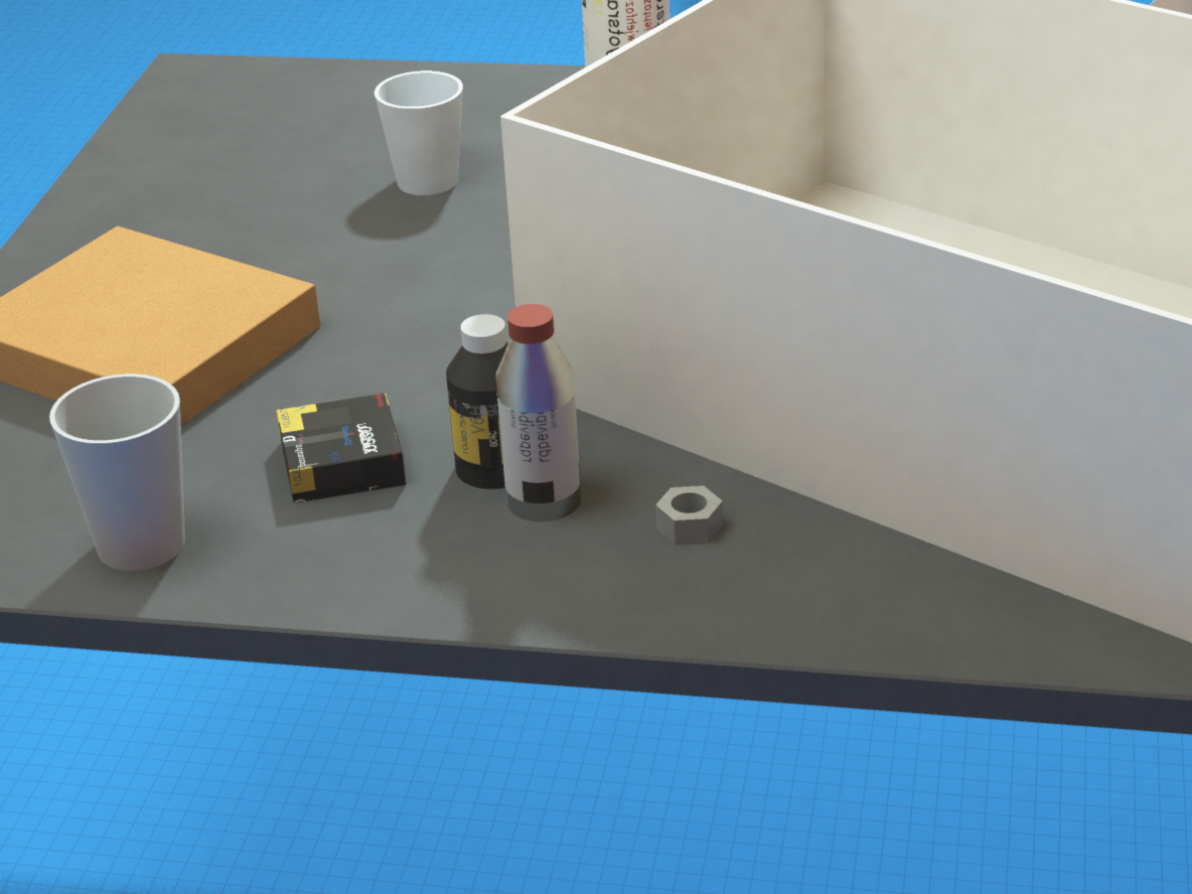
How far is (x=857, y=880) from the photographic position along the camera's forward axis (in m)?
2.31

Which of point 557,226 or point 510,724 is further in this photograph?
point 510,724

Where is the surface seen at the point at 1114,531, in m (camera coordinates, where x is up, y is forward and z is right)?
(-0.052, 1.432, 0.319)

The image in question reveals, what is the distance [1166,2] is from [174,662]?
58.01 inches

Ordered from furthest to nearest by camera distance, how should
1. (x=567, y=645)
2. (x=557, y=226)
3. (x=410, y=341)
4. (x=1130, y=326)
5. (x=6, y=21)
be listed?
(x=6, y=21) > (x=410, y=341) > (x=557, y=226) > (x=567, y=645) > (x=1130, y=326)

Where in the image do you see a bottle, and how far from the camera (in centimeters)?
(477, 402), 157.5 centimeters

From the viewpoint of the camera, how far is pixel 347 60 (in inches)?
88.09

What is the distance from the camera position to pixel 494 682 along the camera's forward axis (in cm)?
259.7

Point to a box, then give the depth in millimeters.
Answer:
(341, 448), 1614 millimeters

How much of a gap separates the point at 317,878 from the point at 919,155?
97.8 centimetres

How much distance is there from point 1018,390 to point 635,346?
30.6 cm

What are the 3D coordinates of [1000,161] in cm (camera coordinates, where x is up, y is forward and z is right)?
(22.6, 184.6, 32.1)

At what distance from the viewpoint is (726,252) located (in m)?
1.53

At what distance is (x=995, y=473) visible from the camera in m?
1.47

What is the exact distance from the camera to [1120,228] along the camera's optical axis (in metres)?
1.80

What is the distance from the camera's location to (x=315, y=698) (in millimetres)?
2589

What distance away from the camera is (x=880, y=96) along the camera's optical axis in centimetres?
189.1

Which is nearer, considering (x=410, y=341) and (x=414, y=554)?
(x=414, y=554)

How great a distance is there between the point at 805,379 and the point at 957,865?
3.071 feet
